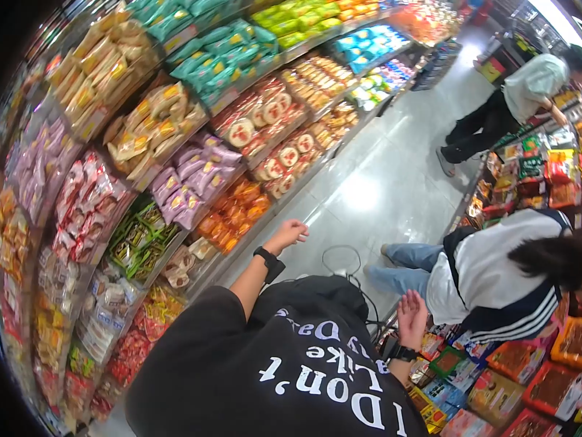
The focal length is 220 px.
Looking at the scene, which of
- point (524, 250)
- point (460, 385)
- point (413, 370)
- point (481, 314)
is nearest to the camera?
point (524, 250)

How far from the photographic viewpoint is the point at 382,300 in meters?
1.339

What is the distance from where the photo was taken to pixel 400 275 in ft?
3.322

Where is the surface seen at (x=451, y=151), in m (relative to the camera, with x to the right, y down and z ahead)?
(1.279, -0.554, 1.410)

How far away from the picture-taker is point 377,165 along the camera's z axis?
1591mm

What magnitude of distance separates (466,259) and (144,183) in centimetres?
103.2

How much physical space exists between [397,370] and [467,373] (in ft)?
1.820

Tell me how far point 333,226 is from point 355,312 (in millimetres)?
1019

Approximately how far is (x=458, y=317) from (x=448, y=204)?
137.8 centimetres

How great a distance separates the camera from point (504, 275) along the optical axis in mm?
338

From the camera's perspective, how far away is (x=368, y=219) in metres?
1.562

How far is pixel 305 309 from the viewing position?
0.449 metres

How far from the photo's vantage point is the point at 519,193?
894 mm

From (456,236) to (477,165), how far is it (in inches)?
59.73

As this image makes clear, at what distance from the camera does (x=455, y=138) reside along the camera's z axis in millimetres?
1327

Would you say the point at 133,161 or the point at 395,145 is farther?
the point at 395,145

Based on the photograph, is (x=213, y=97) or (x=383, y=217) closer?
(x=213, y=97)

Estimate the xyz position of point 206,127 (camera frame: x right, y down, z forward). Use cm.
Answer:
(-28.4, -29.7, 66.1)

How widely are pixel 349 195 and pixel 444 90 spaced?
67.00 inches

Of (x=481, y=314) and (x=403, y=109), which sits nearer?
(x=481, y=314)

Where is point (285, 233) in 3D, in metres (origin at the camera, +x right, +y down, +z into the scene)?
(-0.014, 0.038, 0.587)

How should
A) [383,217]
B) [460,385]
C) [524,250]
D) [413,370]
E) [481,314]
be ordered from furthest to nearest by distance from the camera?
1. [383,217]
2. [413,370]
3. [460,385]
4. [481,314]
5. [524,250]

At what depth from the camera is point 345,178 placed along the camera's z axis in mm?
1567
